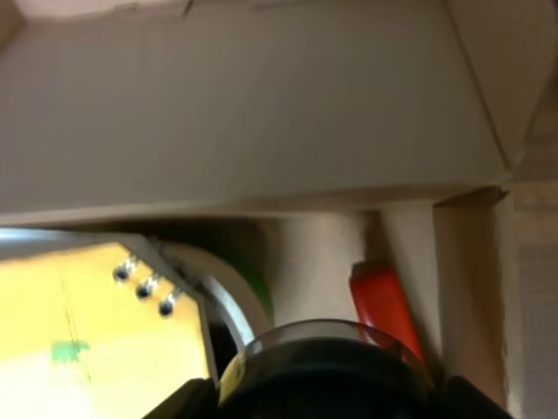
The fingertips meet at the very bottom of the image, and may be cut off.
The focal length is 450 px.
what's the forward distance to the small yellow spiral notebook located at <72, 344> from the fingertips along the approach axis
In centimeters, please. approximately 3.1 centimetres
Operator question: is the small yellow spiral notebook located at <72, 344> to the gripper's left in this view? yes
Which way is the box located at <318, 117> from the fingertips, left or right, and how far? In centimeters, please. left: 0.4 centimetres
How far from the camera would you say the box located at <318, 117> is? In centimeters, please. approximately 13.9 centimetres
